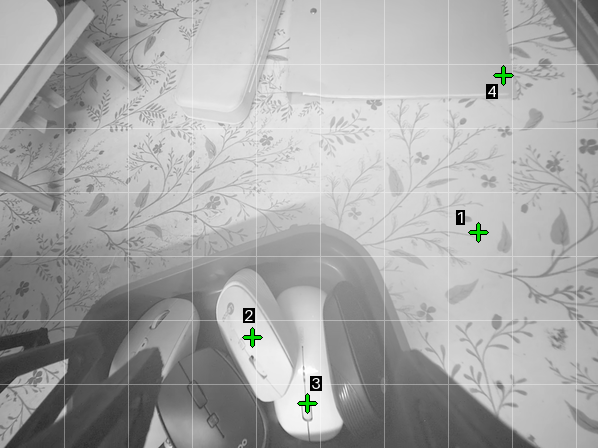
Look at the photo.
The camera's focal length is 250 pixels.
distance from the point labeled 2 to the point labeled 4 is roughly 34.8 cm
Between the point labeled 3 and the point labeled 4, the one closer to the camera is the point labeled 3.
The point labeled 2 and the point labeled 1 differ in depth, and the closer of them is the point labeled 2.
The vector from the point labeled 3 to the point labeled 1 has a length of 20.6 cm.
